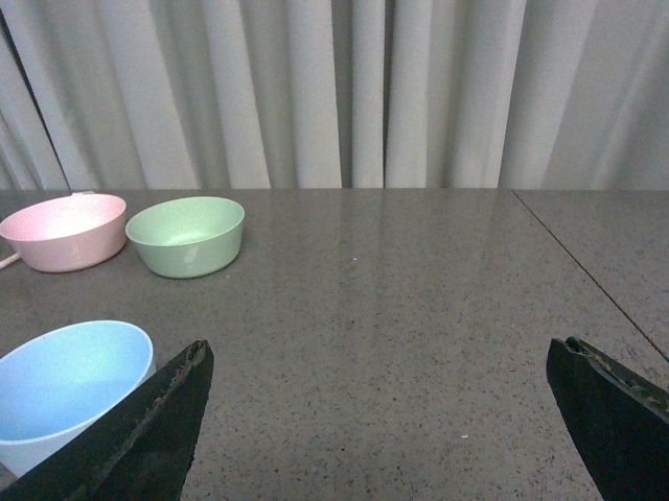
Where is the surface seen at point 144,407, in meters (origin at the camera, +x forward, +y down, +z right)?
(0.073, 0.027, -0.034)

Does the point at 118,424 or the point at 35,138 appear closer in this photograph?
the point at 118,424

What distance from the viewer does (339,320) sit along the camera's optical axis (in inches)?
13.95

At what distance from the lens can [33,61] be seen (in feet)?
1.785

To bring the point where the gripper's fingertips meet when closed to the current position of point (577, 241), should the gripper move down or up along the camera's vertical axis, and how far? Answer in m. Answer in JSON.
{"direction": "up", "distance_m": 0.038}

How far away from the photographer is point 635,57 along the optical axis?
0.567 meters

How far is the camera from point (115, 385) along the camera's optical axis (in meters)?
0.243

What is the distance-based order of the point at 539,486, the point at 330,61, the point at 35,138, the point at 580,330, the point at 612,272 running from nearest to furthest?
the point at 539,486
the point at 580,330
the point at 612,272
the point at 330,61
the point at 35,138

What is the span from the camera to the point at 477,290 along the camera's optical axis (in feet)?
1.287

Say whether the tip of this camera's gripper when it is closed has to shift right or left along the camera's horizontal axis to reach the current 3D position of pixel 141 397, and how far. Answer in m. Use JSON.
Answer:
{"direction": "left", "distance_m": 0.043}

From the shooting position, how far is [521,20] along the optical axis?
50.4 centimetres

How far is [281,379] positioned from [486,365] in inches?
5.93

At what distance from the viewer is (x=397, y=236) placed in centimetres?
49.2

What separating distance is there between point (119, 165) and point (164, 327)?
408 millimetres

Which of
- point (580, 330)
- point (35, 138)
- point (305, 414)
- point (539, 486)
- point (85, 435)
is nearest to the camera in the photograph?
point (85, 435)

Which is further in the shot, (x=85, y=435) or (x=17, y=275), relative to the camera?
(x=17, y=275)

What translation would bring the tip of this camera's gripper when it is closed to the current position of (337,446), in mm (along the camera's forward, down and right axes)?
(150, 93, -7)

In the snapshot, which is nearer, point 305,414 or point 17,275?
point 305,414

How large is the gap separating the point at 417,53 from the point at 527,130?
0.658 feet

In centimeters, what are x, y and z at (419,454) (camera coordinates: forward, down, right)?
(24.5, 11.8, 5.0)

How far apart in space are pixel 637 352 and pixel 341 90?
18.05 inches

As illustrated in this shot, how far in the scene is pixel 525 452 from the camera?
245 mm

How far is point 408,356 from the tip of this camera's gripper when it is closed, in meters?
0.228

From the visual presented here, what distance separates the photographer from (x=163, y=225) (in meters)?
0.466

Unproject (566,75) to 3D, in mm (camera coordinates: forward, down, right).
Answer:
(550, -240, 308)

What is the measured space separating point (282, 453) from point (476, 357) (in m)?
0.159

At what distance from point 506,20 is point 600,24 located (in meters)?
0.144
